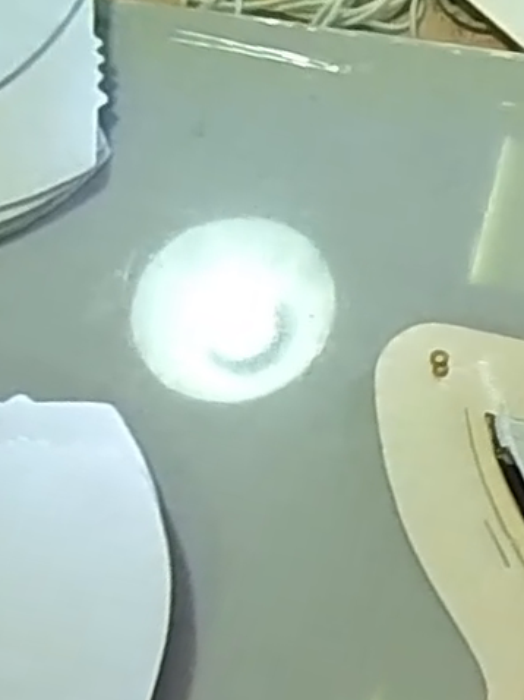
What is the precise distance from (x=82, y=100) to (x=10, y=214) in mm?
39

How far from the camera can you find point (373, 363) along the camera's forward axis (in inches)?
9.29

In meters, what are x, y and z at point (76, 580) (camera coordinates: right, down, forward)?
(-0.041, 0.053, 0.213)

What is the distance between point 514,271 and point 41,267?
13.2 cm

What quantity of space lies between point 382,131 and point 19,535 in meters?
0.147

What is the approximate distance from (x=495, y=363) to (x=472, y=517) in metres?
0.041

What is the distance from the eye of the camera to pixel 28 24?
0.277 metres

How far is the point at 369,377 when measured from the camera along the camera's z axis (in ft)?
0.771

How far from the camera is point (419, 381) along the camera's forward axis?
0.230 metres

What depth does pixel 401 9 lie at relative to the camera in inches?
11.69

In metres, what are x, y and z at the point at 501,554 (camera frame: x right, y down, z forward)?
(0.059, 0.050, 0.212)

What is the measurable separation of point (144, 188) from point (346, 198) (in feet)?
0.195

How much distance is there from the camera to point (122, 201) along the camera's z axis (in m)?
0.270

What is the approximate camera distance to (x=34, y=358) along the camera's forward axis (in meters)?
0.251

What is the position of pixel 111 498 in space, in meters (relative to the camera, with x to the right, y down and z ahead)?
(-0.035, 0.036, 0.226)

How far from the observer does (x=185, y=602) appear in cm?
22.7

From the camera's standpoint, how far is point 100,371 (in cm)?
24.9

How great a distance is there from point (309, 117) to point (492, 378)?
0.098m
